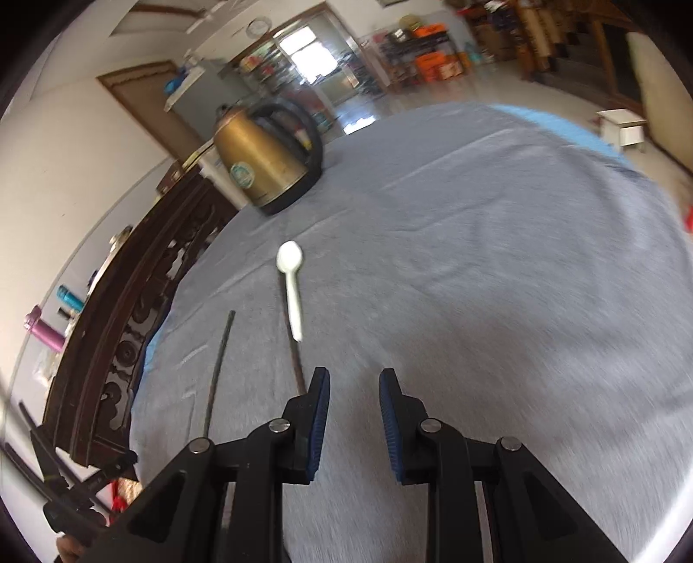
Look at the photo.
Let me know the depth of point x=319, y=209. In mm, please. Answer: Approx. 366 millimeters
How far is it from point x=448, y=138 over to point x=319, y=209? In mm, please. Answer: Approx. 219 millimeters
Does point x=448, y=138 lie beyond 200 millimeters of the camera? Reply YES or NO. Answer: YES
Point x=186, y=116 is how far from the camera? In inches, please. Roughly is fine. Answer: Approx. 75 inches
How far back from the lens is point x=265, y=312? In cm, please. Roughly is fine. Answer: Approx. 29 centimeters
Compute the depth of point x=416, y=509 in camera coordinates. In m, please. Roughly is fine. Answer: Approx. 0.11 meters
